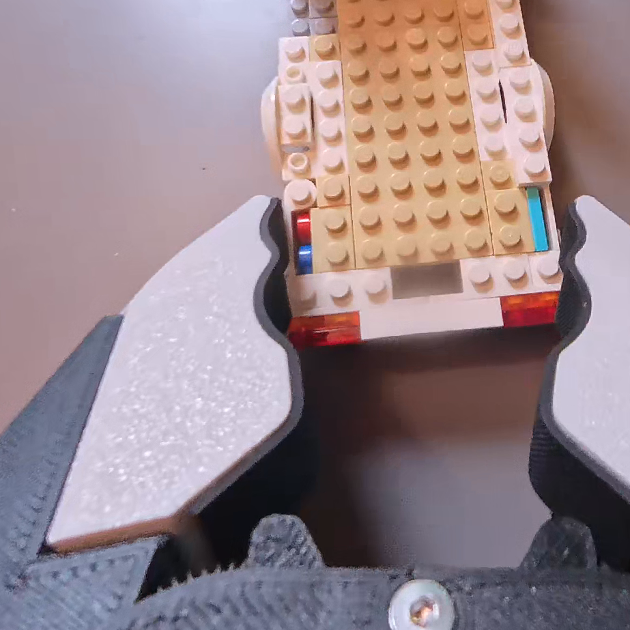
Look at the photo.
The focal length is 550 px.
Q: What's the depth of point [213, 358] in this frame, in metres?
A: The depth is 0.087 metres.
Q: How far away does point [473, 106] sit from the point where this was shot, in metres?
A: Estimated at 0.128 metres.
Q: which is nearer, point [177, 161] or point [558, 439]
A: Point [558, 439] sits closer.
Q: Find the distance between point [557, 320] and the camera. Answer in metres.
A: Its depth is about 0.102 metres.
